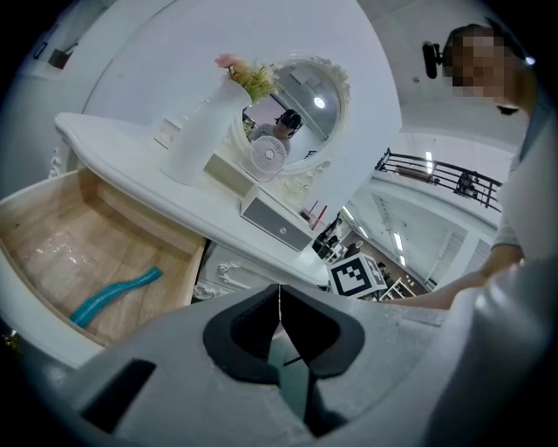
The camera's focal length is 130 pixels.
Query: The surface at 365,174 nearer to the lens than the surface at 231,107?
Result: no
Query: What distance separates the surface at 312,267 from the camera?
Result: 42.2 centimetres
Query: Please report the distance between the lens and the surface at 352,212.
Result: 427.6 centimetres
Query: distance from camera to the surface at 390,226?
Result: 357.6 centimetres
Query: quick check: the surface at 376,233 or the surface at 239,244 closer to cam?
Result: the surface at 239,244
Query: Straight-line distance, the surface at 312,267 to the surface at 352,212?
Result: 458.7 centimetres
